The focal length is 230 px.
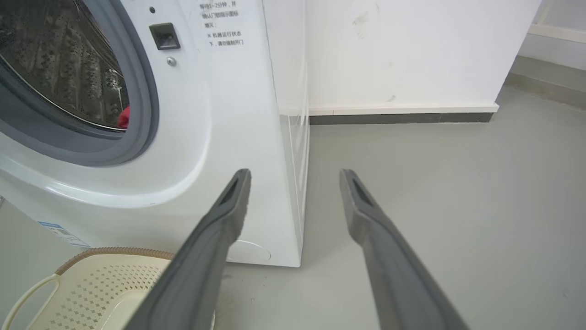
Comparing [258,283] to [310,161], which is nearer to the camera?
[258,283]

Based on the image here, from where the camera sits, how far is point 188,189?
32.9cm

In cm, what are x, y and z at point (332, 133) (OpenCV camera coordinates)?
(15.9, -11.9, 89.8)

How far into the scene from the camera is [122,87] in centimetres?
61.3

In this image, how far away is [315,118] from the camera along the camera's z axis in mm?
933

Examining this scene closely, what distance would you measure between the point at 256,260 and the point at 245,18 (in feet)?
1.488

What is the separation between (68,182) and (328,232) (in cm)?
55.3

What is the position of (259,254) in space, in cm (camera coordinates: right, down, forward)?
(-6.8, 19.1, 46.6)

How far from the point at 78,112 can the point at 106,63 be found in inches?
11.41

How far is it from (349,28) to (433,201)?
0.573m

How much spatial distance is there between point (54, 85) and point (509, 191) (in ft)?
3.902

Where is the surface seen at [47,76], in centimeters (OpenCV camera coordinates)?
(-54.9, -19.3, 47.2)

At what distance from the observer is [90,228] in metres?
0.473

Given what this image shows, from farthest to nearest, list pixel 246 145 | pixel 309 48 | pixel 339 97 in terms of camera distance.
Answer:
pixel 339 97 > pixel 309 48 > pixel 246 145

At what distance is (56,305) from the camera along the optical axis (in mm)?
382

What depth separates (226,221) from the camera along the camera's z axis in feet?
0.267

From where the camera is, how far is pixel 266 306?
0.466 m

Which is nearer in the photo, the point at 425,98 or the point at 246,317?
the point at 246,317

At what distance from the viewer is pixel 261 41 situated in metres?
0.185

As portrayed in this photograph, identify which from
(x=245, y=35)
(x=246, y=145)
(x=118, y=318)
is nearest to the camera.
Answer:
(x=245, y=35)

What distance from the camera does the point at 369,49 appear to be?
2.382ft

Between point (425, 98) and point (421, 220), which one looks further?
point (425, 98)

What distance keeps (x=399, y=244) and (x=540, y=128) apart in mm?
1143
